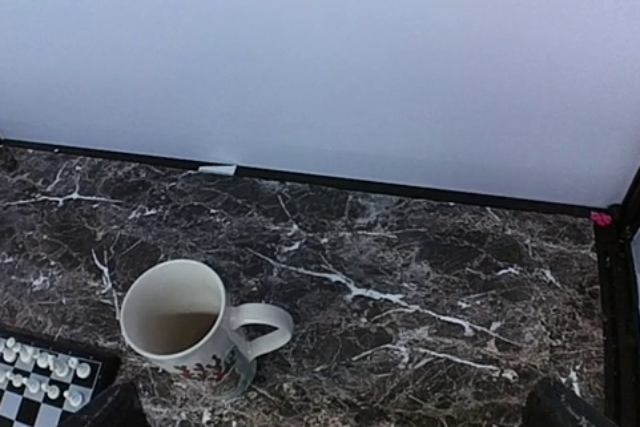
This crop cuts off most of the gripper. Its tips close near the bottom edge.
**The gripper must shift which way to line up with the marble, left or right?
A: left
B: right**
B

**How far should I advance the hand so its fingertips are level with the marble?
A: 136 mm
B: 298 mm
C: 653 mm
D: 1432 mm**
B

